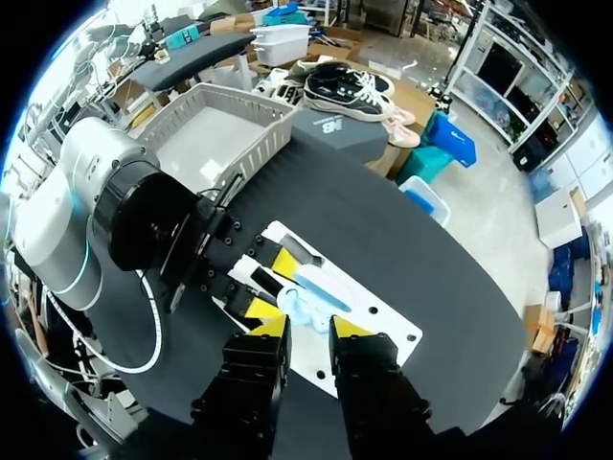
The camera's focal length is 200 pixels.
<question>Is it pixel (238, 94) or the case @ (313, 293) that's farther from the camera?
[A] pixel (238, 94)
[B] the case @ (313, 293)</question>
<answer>[A]</answer>
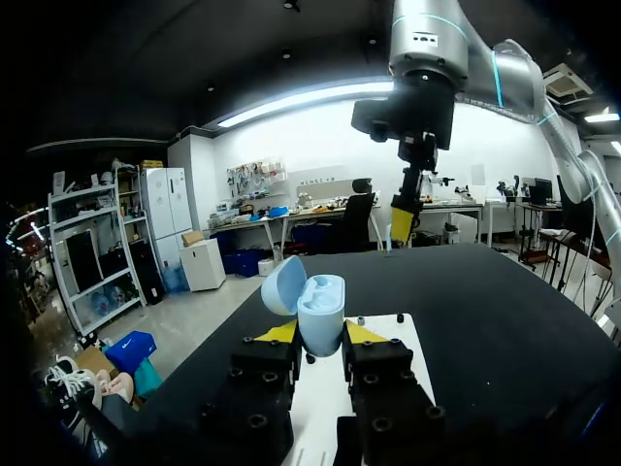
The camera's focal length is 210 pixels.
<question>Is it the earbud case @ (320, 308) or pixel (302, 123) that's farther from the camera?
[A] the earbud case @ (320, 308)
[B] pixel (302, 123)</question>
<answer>[B]</answer>
